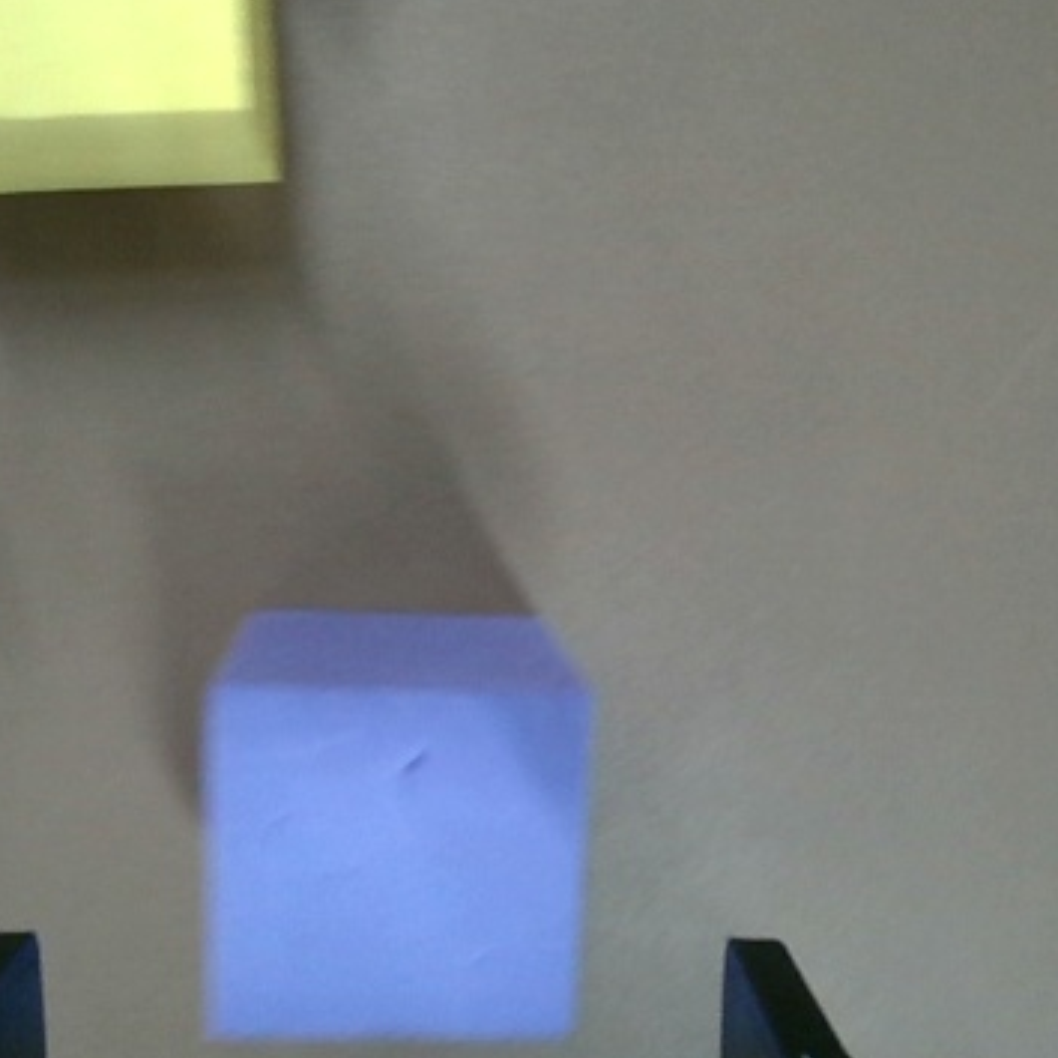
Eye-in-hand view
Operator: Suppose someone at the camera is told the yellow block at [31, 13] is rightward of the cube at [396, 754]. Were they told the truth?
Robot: no
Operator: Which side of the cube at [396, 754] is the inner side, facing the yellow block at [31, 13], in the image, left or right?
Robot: left
